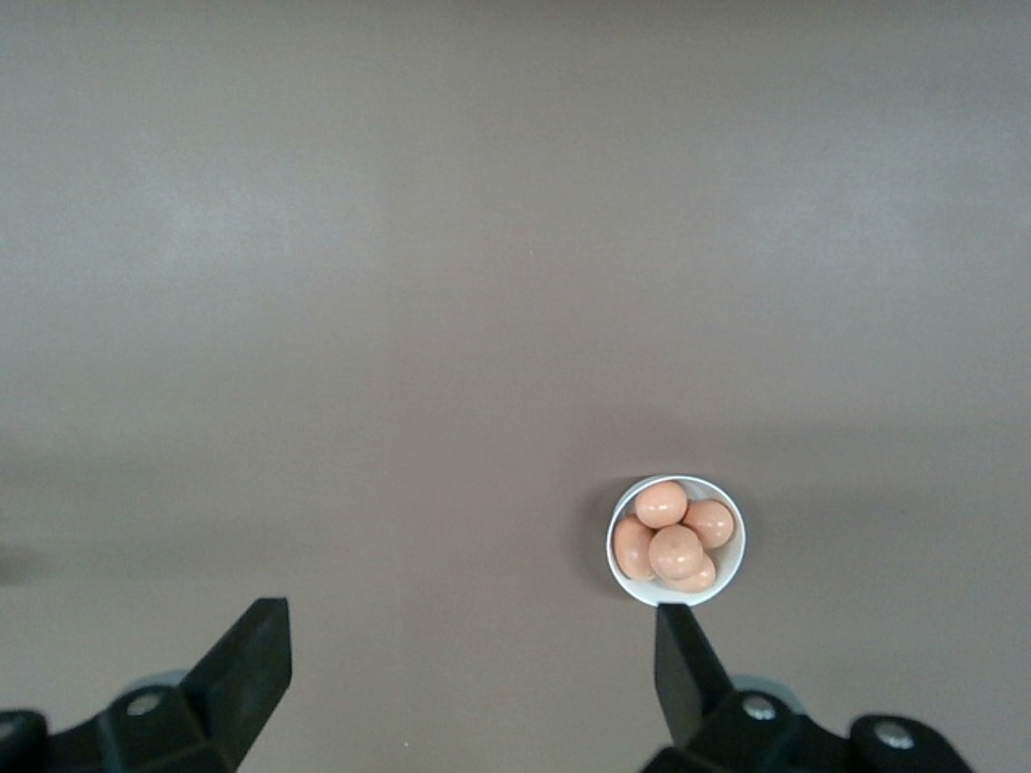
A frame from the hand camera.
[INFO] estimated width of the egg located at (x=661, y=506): 4.5 cm
